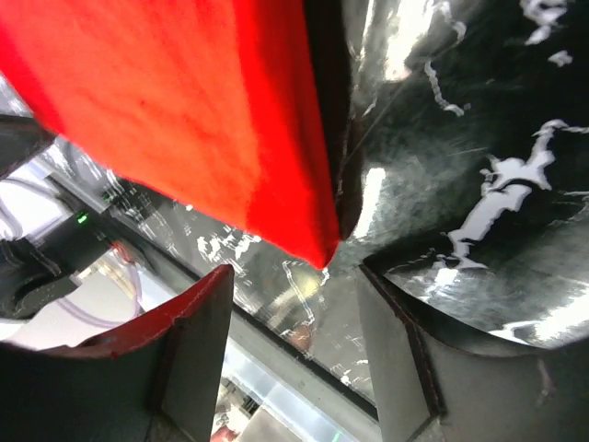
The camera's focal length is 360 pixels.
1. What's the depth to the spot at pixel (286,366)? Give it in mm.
366 millimetres
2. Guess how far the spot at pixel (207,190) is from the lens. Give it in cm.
15 centimetres
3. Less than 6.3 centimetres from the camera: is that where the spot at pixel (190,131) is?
No
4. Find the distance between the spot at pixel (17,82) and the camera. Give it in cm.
23 centimetres
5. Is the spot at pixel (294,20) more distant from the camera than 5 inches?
No
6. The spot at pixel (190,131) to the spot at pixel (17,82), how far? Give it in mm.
185 millimetres
